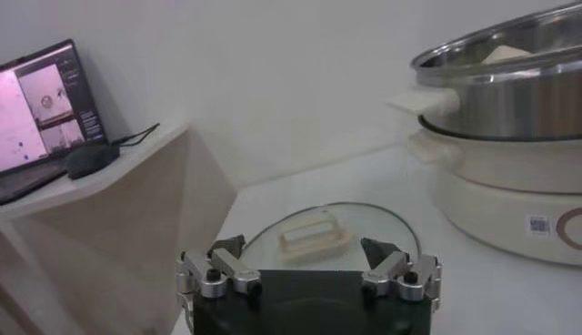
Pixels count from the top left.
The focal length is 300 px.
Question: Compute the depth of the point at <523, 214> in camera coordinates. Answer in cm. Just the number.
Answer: 29.9

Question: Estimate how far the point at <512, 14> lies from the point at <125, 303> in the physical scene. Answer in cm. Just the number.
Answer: 130.4

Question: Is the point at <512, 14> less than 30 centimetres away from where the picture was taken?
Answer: no

